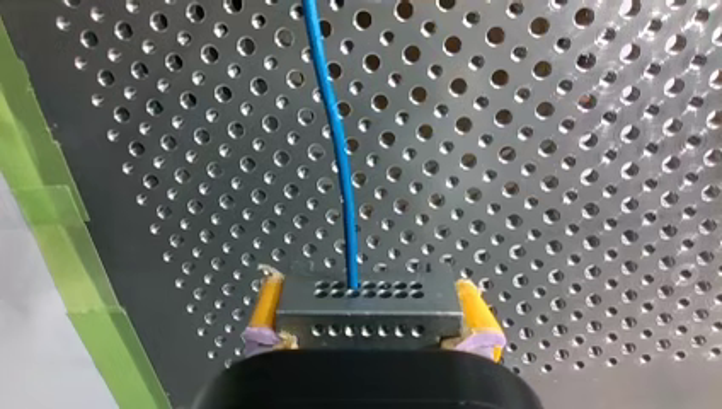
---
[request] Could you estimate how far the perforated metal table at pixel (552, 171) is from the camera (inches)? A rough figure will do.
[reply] 11 inches from the camera.
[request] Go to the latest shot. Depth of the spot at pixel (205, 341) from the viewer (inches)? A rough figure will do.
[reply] Close to 14 inches.
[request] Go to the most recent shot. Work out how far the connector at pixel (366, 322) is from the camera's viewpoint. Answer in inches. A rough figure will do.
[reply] Depth: 4 inches.
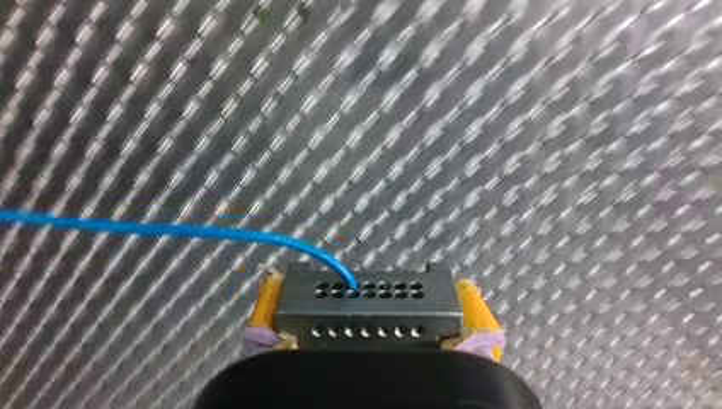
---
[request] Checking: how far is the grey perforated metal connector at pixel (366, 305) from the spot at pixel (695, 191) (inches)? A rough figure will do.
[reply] Around 9 inches.
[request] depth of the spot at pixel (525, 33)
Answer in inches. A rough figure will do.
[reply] Roughly 9 inches.
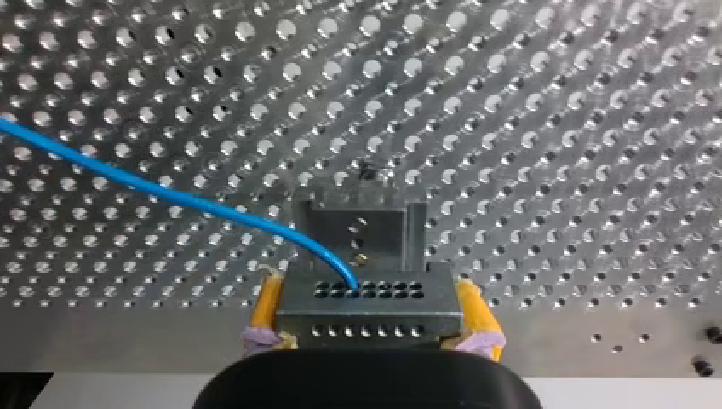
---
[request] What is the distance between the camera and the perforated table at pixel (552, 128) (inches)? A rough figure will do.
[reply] Roughly 10 inches.
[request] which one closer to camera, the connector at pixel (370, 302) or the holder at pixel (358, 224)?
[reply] The connector is the nearer one.
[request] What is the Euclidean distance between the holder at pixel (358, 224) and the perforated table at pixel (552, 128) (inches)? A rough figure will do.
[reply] About 6 inches.
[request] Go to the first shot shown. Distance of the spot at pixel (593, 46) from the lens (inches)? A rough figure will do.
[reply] The depth is 10 inches.
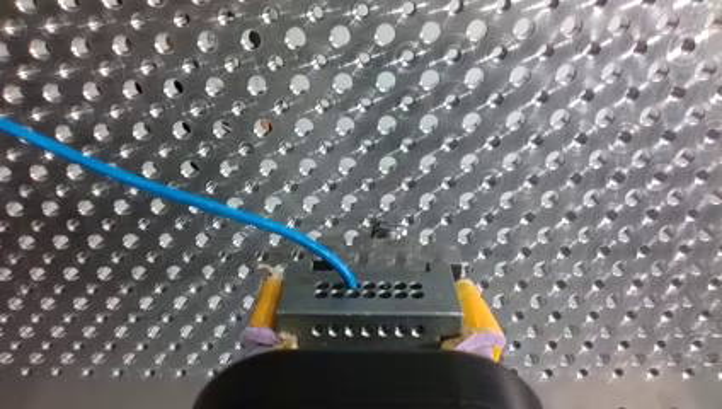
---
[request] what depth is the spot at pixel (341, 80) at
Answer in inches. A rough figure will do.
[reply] I'd say 9 inches.
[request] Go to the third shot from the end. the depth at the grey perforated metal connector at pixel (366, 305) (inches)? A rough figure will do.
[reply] The depth is 4 inches.
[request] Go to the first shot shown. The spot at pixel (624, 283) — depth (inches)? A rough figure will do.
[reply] Roughly 12 inches from the viewpoint.
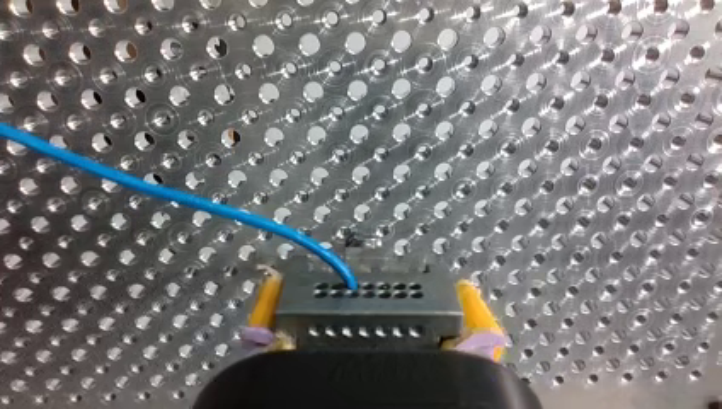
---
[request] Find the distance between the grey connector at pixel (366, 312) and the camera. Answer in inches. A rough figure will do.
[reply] About 4 inches.
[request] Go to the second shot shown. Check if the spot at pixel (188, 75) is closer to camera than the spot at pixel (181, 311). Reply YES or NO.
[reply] YES.
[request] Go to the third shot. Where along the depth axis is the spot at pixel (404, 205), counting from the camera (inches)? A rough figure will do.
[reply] Somewhere near 6 inches.
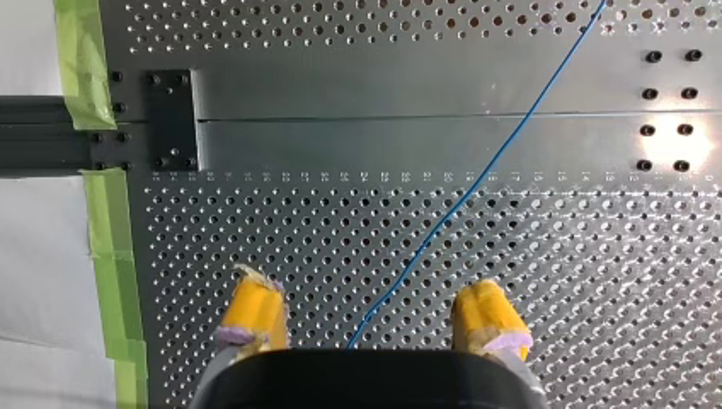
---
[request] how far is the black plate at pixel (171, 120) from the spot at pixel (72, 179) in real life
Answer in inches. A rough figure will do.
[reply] They're about 5 inches apart.
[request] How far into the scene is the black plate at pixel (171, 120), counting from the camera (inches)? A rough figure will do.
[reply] 20 inches or so.
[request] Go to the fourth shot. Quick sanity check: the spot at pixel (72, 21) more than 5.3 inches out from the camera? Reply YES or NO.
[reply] YES.
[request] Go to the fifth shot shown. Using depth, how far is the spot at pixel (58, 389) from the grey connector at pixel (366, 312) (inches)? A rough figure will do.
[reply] Looks like 11 inches.
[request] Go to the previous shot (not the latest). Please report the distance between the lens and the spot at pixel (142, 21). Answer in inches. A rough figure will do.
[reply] The camera is 9 inches from the spot at pixel (142, 21).
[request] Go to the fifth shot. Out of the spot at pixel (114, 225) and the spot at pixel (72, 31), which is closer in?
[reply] It's the spot at pixel (72, 31).
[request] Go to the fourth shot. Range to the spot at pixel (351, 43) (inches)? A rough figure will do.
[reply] The camera is 9 inches from the spot at pixel (351, 43).
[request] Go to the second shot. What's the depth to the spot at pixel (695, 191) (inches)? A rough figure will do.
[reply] It's about 10 inches away.
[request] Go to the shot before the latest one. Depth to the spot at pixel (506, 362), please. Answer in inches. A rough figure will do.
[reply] The camera is 12 inches from the spot at pixel (506, 362).
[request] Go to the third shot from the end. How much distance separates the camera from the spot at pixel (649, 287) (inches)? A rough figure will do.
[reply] 11 inches, roughly.
